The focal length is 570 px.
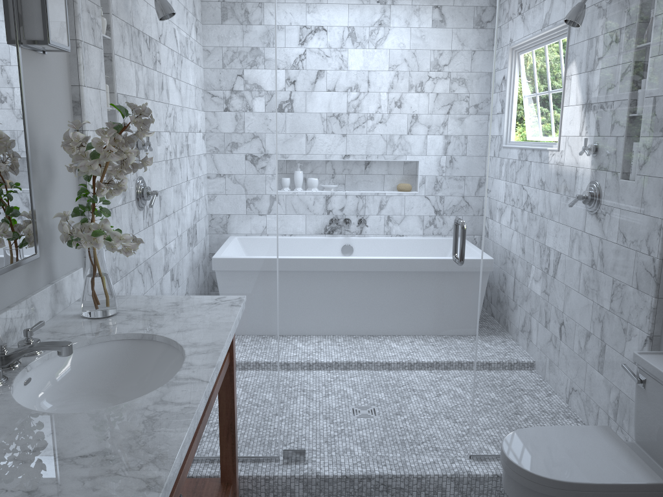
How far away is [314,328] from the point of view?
17.5 ft

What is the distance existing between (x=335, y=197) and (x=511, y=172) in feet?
6.16

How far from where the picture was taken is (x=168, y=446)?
45.3 inches

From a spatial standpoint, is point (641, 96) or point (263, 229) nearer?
point (641, 96)

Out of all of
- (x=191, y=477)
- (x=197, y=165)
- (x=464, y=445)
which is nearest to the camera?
(x=191, y=477)

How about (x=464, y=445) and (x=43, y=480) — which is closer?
(x=43, y=480)

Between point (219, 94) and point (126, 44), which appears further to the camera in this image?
point (219, 94)

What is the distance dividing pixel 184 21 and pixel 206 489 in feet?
18.5

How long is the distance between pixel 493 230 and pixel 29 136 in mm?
5080

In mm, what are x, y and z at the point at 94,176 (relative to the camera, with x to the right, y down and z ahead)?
(-759, -230, 1842)

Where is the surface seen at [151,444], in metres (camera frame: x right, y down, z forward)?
(-0.36, 0.39, 1.16)

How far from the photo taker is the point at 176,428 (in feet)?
4.00

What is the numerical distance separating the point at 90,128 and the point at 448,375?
3.74m

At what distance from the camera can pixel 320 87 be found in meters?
6.64

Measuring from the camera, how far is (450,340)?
5.33m

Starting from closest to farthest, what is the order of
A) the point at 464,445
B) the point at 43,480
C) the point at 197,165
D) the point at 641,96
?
the point at 43,480 → the point at 464,445 → the point at 641,96 → the point at 197,165

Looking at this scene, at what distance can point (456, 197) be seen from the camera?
250 inches

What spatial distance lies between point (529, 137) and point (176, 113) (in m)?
3.78

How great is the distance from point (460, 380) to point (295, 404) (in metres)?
1.42

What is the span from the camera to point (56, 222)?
2009 millimetres

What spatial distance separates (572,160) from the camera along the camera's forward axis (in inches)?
211

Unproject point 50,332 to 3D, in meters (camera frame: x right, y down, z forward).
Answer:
(-0.88, 0.26, 1.80)

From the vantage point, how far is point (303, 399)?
178 inches
